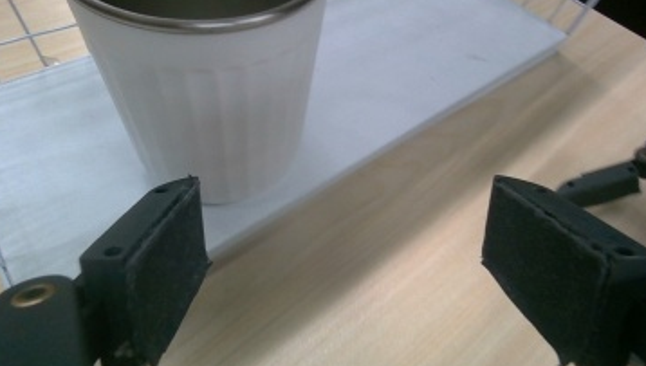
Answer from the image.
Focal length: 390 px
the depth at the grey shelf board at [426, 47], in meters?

0.290 m, roughly.

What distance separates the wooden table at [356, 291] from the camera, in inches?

About 7.4 in.

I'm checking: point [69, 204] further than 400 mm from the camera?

no

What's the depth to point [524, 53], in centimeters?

It's 30.4 cm away.

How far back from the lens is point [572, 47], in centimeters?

Roughly 34.2 cm from the viewpoint.

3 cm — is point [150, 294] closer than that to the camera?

no

